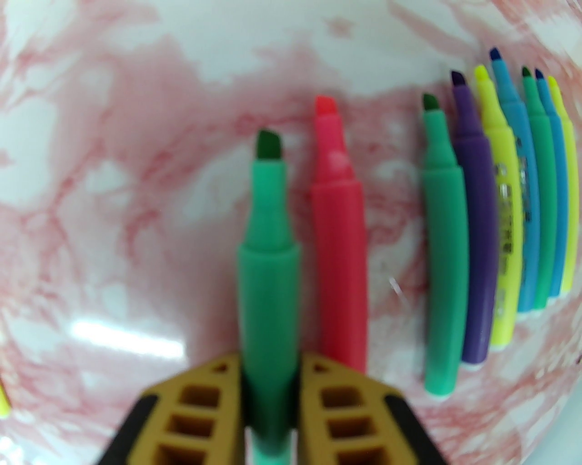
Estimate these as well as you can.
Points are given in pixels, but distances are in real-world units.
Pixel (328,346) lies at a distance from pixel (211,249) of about 0.05 m.
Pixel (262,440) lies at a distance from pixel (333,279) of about 0.06 m.
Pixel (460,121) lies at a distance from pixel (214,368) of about 0.11 m.
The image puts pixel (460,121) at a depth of 0.09 m.
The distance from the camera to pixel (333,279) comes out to 0.09 m.
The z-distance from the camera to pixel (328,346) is 0.09 m.
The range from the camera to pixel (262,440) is 0.08 m.
